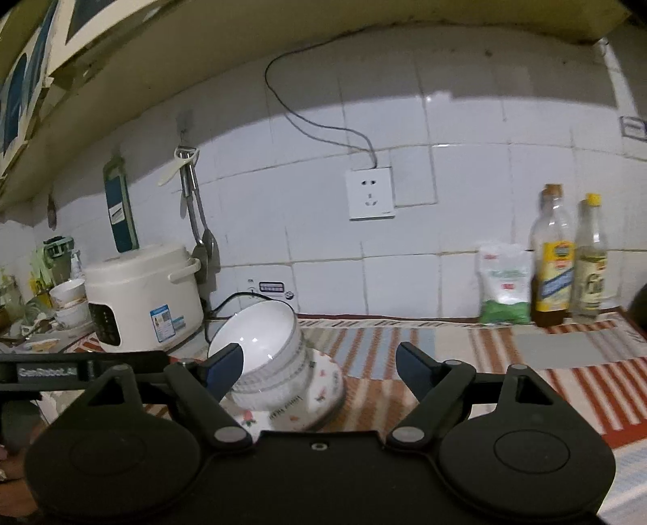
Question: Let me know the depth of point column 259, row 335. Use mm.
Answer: about 367 millimeters

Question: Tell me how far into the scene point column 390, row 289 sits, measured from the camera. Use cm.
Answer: about 59.1 centimeters

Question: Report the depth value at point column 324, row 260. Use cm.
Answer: about 61.4 centimeters

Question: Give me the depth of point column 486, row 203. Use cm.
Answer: about 47.9 centimeters

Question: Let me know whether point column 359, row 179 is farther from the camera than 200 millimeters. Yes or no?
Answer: yes

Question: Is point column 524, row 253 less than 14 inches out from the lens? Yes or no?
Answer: no

